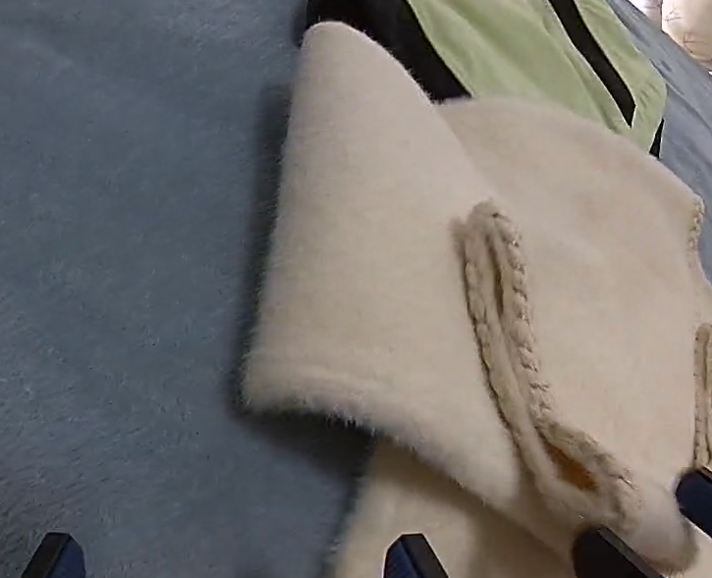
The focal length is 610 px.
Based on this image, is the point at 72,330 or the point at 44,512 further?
the point at 72,330

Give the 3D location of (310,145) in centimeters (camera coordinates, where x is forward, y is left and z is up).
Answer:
(21.1, 1.4, 5.1)

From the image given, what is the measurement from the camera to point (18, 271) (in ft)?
0.532

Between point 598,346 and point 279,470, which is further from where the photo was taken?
point 598,346

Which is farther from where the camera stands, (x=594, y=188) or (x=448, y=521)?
(x=594, y=188)

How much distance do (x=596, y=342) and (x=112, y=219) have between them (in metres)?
0.211

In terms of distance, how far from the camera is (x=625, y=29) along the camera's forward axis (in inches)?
19.30

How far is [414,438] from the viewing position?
0.166 metres

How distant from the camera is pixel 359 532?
169 millimetres

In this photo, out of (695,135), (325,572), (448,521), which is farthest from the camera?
(695,135)

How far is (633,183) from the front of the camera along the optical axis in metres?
0.364

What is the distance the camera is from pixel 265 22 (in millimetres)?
321

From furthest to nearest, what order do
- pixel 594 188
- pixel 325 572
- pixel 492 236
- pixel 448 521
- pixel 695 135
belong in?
pixel 695 135, pixel 594 188, pixel 492 236, pixel 448 521, pixel 325 572

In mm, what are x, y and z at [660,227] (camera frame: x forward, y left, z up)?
(368, -205, 48)

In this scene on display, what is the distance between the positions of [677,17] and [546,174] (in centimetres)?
106.2

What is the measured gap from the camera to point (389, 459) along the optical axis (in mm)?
187

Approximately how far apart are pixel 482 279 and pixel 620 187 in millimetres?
208

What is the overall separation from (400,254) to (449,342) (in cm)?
3.2

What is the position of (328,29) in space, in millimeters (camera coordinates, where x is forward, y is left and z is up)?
(252, 7, 115)

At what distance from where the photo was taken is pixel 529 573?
18.7 cm

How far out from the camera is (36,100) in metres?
0.207

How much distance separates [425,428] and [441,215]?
0.260 ft

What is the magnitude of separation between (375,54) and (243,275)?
0.116m
